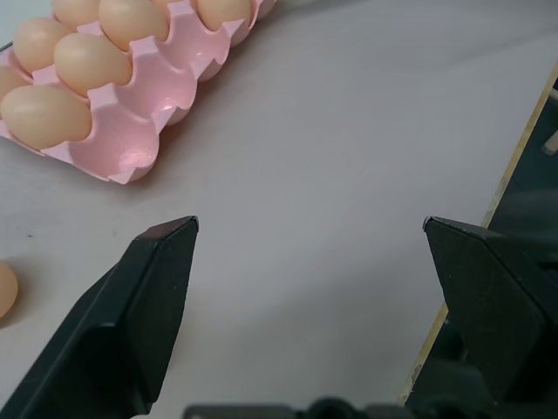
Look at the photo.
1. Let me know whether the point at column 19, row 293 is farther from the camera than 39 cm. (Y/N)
N
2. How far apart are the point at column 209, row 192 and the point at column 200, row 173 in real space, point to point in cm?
1.6
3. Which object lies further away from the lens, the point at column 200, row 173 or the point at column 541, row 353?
point at column 200, row 173
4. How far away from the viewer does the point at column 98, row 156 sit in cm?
20.3
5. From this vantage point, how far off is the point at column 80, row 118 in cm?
20.0
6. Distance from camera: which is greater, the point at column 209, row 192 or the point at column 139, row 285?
point at column 209, row 192
